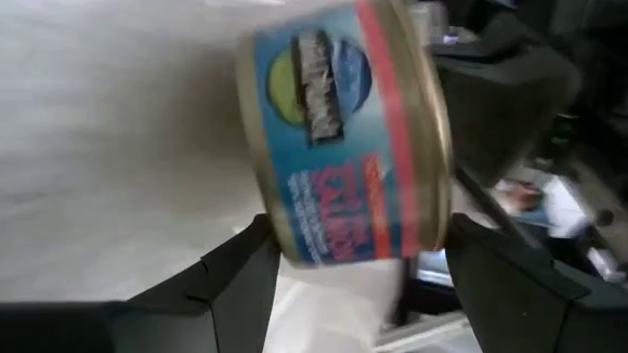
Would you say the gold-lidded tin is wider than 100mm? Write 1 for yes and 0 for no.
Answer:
0
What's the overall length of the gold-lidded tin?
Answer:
65mm
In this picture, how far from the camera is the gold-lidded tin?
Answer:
80mm
